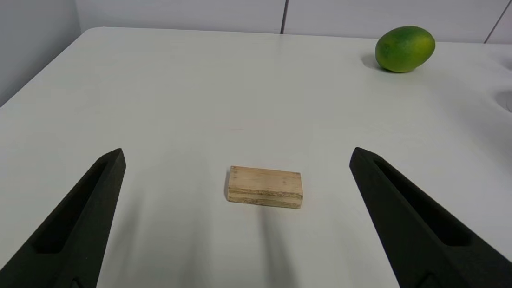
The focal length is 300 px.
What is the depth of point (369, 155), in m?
0.114
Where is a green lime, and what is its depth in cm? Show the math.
Location: (405, 47)
Edges: (392, 29), (416, 67)
Size in the image = sqrt((416 - 392)^2 + (67 - 29)^2) = 45 px
Real size: about 6.6 cm
Depth = focal length * real size / size in the image = 300 * 6.6 / 45 = 44.0 cm
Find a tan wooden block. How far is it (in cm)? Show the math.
Location: (265, 187)
Edges: (228, 183), (302, 191)
Size in the image = sqrt((302 - 228)^2 + (191 - 183)^2) = 74 px
Real size: about 5.9 cm
Depth = focal length * real size / size in the image = 300 * 5.9 / 74 = 23.9 cm
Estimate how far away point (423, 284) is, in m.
0.080
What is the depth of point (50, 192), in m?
0.249
